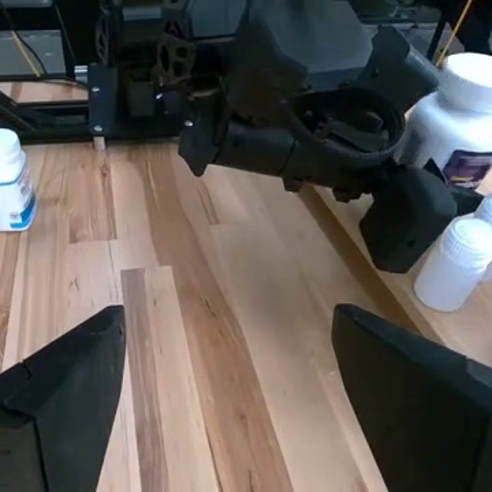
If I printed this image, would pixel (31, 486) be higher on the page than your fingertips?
No.
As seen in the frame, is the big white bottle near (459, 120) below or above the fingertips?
In the frame, the big white bottle near (459, 120) is above the fingertips.
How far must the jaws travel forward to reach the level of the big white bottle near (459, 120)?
20.3 centimeters more.
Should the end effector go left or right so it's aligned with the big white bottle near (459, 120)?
I'm going with right.
